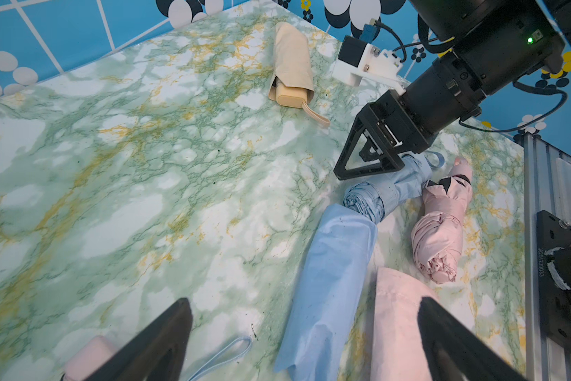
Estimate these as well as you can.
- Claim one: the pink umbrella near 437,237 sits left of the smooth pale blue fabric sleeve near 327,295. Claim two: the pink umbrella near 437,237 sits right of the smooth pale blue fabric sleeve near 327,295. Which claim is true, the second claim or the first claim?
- the second claim
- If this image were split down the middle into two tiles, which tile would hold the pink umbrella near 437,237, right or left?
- right
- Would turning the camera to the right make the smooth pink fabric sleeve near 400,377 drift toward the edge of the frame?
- no
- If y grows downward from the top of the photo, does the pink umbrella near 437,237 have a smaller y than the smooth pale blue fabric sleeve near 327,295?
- yes
